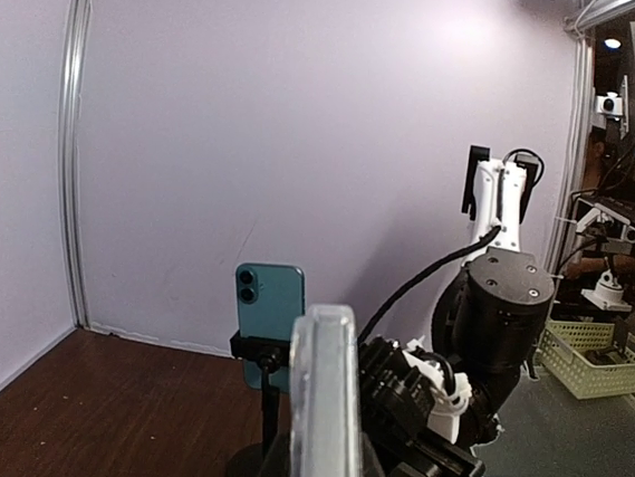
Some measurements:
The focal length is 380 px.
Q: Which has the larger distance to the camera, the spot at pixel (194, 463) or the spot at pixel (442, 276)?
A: spot at pixel (442, 276)
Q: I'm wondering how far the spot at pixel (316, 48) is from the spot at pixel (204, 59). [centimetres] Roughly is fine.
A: 21
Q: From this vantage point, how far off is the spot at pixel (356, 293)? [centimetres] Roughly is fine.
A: 72
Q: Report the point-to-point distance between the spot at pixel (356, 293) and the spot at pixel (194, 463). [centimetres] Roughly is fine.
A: 43
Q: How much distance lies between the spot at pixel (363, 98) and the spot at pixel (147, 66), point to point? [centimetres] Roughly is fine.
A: 43
